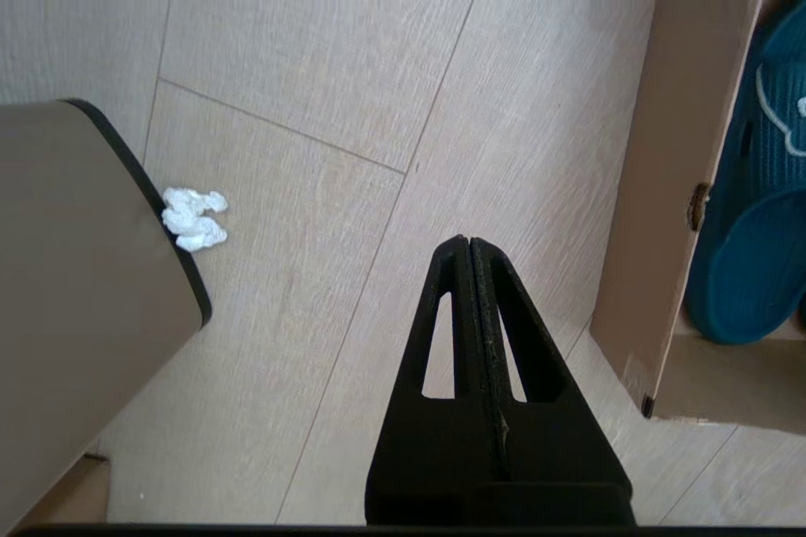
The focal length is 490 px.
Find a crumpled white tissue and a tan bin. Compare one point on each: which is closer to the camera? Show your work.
Crumpled white tissue: at (194, 218), depth ~ 39.6 cm
Tan bin: at (61, 298), depth ~ 29.2 cm
Compare the depths: 29.2 < 39.6
Closer to the camera: tan bin
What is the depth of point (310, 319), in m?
0.449
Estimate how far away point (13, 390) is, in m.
0.251
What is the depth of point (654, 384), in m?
0.324
